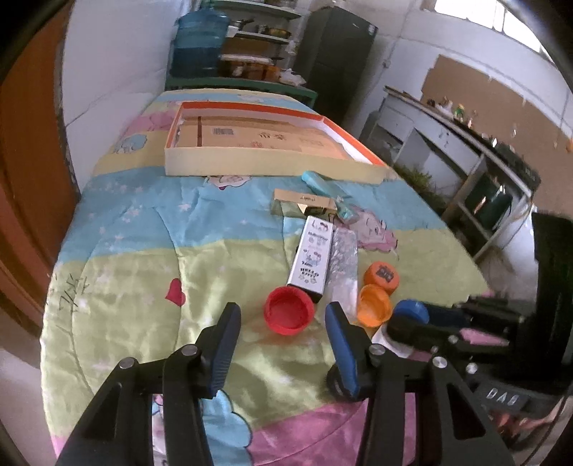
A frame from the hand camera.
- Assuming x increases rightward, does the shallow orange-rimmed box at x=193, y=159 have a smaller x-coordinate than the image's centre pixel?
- yes
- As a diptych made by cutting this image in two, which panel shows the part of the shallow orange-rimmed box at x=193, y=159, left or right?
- left
